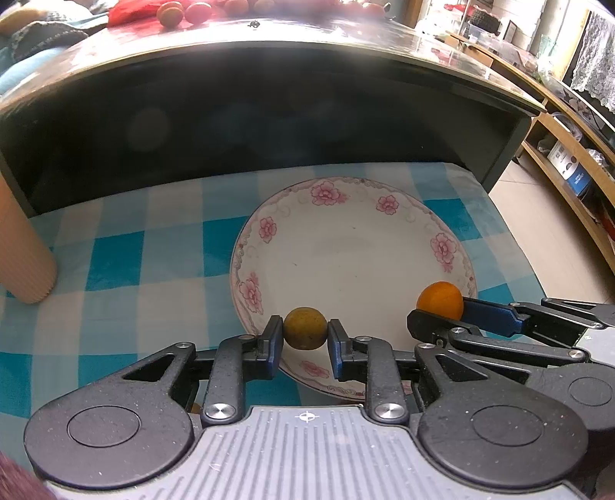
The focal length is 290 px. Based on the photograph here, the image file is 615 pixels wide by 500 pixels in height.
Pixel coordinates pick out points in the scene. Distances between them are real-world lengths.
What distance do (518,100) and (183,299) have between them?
403mm

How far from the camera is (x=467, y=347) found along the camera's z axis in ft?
0.385

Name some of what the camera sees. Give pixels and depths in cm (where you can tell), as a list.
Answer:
- dull yellow-green fruit (305, 328): 14.3 cm
- white plate (346, 246): 24.0 cm
- blue-and-white checked cloth (127, 262): 21.4 cm
- ribbed peach-coloured cylinder (23, 250)

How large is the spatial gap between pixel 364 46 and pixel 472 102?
145mm

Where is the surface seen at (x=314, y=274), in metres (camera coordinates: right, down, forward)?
(0.006, 0.011, 0.222)

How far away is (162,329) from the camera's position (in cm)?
19.0

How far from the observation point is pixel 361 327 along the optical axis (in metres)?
0.203

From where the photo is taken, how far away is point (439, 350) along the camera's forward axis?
0.093 meters

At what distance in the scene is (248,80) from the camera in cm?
18.7

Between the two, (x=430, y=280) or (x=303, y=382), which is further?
(x=430, y=280)

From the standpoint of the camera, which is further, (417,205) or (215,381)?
(417,205)

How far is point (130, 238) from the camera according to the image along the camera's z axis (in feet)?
0.745

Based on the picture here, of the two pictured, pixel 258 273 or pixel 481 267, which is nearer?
pixel 258 273

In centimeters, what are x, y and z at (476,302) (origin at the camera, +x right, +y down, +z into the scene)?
(11.3, 2.8, 16.6)

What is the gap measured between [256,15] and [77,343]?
402 mm

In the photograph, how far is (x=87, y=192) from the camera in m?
0.229

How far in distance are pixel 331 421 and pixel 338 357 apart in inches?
1.89

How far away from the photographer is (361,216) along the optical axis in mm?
254
